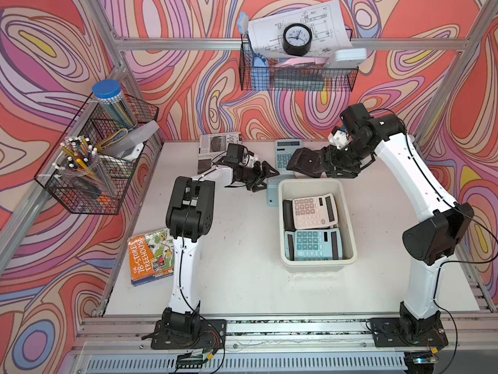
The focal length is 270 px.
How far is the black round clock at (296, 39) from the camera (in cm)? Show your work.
Real size ≈ 8.6 cm
Endpoints: (282, 39), (311, 39)
Apparent size = 311 - 282 = 29 px
Depth = focal length * real size / apparent size = 270 * 8.6 / 29 = 80.1 cm
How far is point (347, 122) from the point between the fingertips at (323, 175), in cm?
19.5
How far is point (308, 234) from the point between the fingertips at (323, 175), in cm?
20.6
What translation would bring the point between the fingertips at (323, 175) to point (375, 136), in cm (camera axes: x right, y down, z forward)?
7.0, -9.0, -23.6
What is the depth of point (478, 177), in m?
0.89
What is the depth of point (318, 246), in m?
0.84
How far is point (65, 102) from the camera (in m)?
0.71
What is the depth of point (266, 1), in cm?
84.0
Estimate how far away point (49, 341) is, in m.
0.66
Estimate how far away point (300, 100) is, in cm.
110.7
